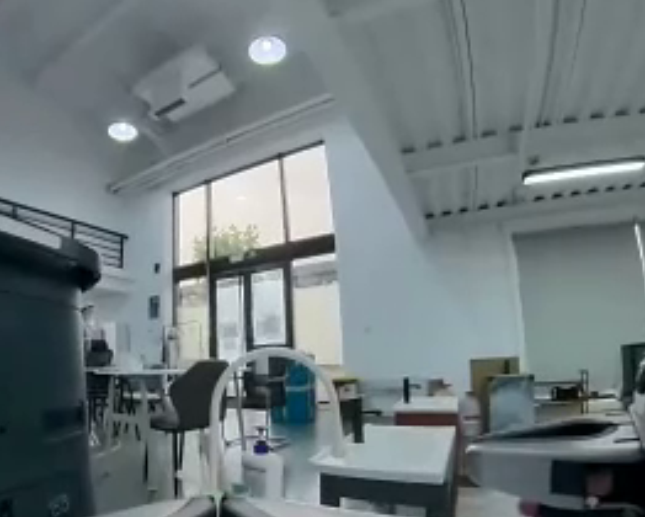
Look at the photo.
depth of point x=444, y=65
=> About 2.48 m.
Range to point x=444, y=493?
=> About 0.93 m.
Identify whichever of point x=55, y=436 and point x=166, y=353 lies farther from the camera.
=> Point x=166, y=353.
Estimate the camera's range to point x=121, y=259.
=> About 6.55 m.
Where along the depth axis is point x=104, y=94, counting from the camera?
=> About 5.26 m.
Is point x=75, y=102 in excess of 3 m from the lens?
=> Yes.
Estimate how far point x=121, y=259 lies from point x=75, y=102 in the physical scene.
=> About 3.08 m.
